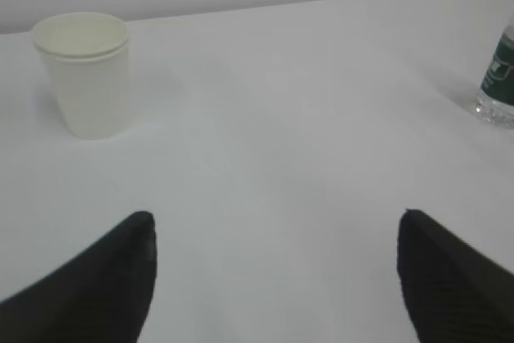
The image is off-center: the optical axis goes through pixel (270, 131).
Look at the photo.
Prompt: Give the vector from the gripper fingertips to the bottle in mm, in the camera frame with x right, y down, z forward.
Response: (238, -65, 303)

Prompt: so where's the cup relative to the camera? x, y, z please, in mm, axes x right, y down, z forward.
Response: (-145, -16, 343)

